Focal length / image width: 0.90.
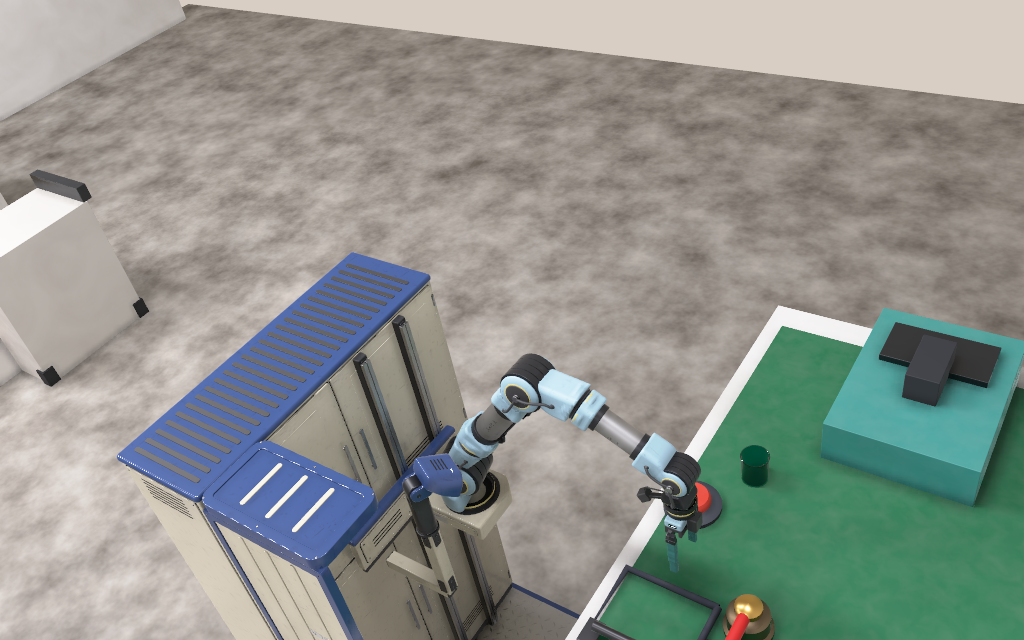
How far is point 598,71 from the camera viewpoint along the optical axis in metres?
6.20

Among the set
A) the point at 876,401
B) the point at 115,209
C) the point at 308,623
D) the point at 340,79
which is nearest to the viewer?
the point at 308,623

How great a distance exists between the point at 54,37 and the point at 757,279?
19.900ft

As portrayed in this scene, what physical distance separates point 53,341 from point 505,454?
93.14 inches

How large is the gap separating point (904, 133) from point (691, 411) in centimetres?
235.6

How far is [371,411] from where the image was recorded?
217.0 cm

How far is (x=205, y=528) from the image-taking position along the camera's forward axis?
73.86 inches

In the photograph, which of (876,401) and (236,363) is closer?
(236,363)

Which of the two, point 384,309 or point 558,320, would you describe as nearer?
point 384,309

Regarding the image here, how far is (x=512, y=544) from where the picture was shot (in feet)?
11.08

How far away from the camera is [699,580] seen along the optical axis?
2142 millimetres

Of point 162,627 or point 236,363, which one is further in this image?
point 162,627

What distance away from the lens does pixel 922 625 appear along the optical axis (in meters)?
1.97

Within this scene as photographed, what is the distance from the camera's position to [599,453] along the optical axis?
11.950 feet

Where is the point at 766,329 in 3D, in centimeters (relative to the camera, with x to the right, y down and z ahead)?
(75.9, 2.8, 277.0)

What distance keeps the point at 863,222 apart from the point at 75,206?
3782mm

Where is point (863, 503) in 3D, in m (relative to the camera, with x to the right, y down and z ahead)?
(0.844, 0.441, 2.230)

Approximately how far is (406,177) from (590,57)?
1.73m

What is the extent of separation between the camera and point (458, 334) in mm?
4340

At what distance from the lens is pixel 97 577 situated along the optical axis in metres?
3.57

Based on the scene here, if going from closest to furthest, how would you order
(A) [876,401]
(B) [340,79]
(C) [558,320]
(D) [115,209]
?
1. (A) [876,401]
2. (C) [558,320]
3. (D) [115,209]
4. (B) [340,79]

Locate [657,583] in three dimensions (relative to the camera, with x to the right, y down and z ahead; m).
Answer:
(0.335, 0.607, 2.141)

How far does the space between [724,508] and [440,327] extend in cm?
83.2
